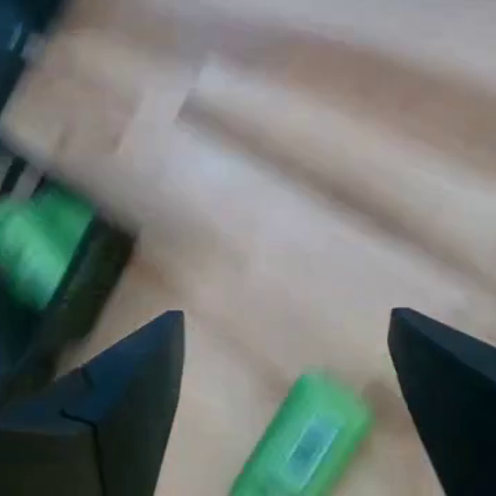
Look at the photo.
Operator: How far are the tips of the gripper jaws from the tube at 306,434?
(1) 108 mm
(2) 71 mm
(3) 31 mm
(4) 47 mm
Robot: (1)
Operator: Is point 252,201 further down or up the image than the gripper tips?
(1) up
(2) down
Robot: (1)
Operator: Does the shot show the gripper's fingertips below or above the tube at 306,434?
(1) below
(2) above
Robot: (2)
